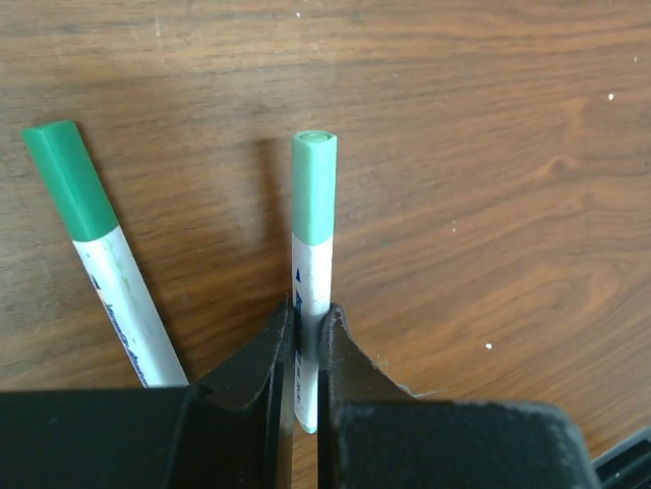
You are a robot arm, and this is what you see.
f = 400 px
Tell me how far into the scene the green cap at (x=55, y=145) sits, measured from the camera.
98 mm.
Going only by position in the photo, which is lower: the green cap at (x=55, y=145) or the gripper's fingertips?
The gripper's fingertips.
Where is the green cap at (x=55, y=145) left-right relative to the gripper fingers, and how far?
Left by 61 mm.
